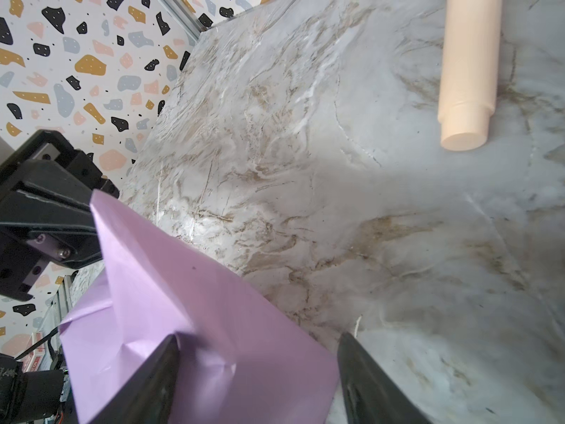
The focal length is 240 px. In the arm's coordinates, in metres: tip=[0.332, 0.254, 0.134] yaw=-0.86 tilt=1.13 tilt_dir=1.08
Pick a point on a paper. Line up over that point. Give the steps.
Paper: at (181, 293)
Going straight down, the gripper lands at: (255, 345)
Gap right in the picture ~ -0.015 m
Gap up in the picture ~ 0.017 m
Picture right, in the arm's axes = (cos(yaw), sin(yaw)) = (cos(-0.86), sin(-0.86)) = (0.652, -0.758)
Picture up, in the arm's axes = (-sin(yaw), cos(yaw)) = (0.758, 0.652)
Move = gap right * picture right + gap up * picture up = -0.015 * (0.652, -0.758) + 0.017 * (0.758, 0.652) = (0.003, 0.022) m
Target = tip + move = (0.332, 0.254) + (0.003, 0.022) = (0.335, 0.276) m
Distance to move = sqrt(0.003**2 + 0.022**2) = 0.022 m
Lined up already (within 0.02 m)? 0.022 >= 0.02, so no
